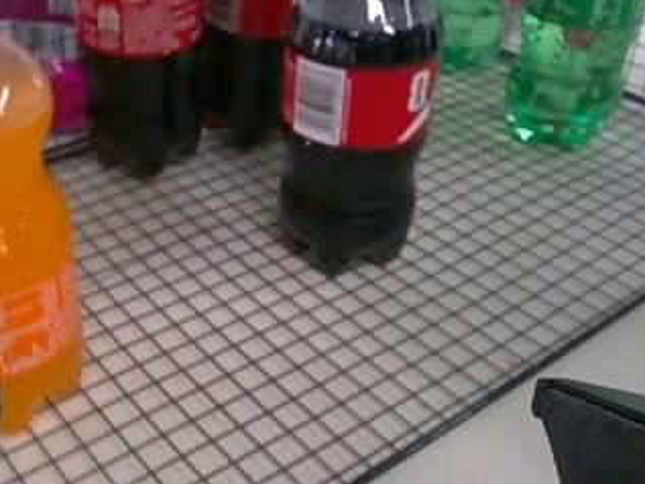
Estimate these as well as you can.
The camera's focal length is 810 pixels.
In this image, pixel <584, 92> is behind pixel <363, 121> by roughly 13.4cm.
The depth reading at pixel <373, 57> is 30.6cm.
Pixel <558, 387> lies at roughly 10.7cm from the camera.
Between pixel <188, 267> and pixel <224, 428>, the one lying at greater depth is pixel <188, 267>.
